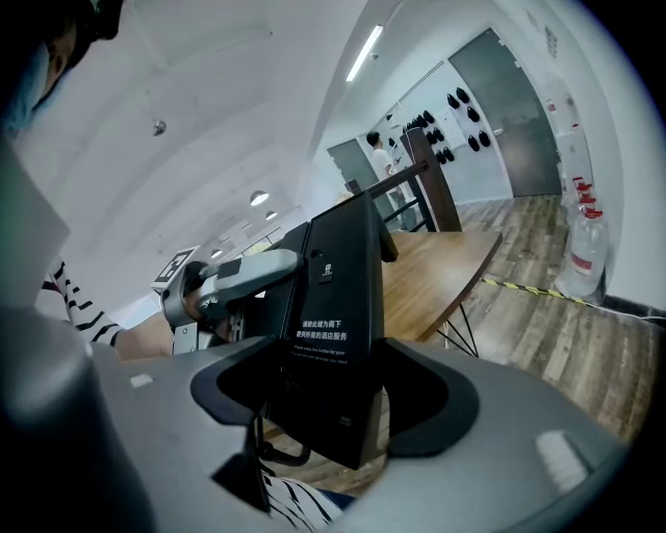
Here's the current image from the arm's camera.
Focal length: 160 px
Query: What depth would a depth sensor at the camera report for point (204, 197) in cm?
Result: 363.6 centimeters.
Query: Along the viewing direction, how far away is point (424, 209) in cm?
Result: The depth is 113.0 centimeters.
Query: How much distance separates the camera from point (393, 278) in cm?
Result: Estimated at 54.4 centimeters.
